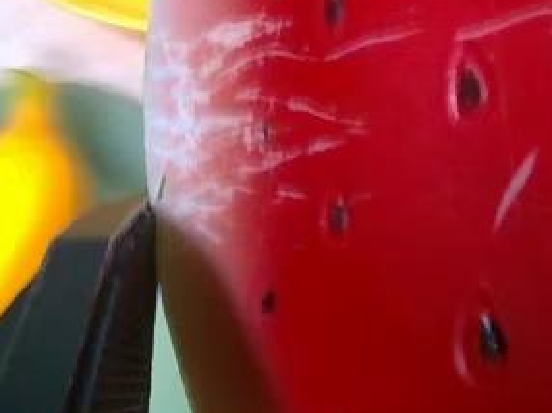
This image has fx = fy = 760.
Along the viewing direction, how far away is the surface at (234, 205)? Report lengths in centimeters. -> Somewhere near 8.0 centimeters.
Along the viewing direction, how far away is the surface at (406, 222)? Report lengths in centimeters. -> Somewhere near 6.3 centimeters.
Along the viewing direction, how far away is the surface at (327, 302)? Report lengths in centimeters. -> Somewhere near 7.0 centimeters.
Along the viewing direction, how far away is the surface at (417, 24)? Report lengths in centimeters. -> Somewhere near 6.2 centimeters.
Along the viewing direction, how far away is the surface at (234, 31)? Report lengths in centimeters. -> Somewhere near 8.1 centimeters.
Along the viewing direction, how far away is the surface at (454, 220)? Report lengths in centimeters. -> Somewhere near 6.1 centimeters.
